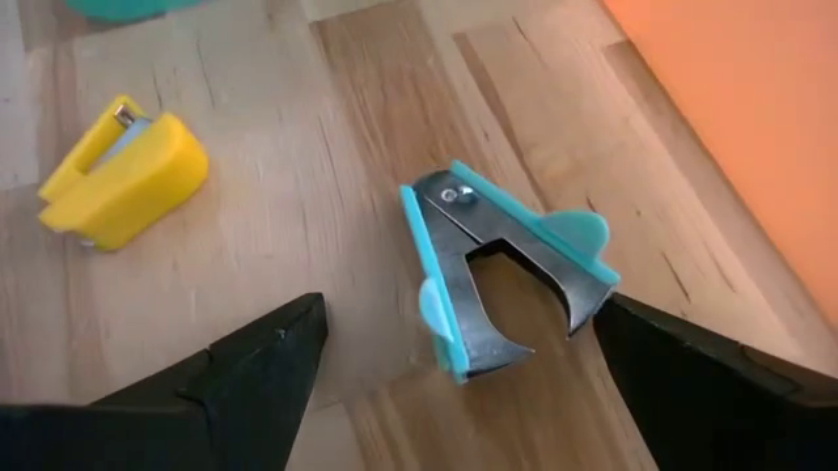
Q1. In the image, should the yellow mini stapler move up or down to reach the teal staple remover?
A1. down

Q2. Which way along the image's horizontal axis does the yellow mini stapler need to go to meet the teal staple remover? Reply with left or right.
A2. right

